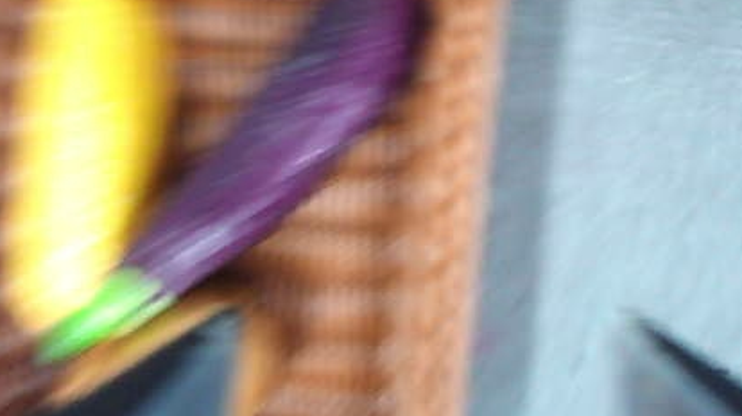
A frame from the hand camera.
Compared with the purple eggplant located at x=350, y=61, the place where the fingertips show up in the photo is lower.
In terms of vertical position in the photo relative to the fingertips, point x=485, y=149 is further up.
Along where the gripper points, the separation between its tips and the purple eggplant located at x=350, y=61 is 13.5 centimetres.
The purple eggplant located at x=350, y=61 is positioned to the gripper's left.
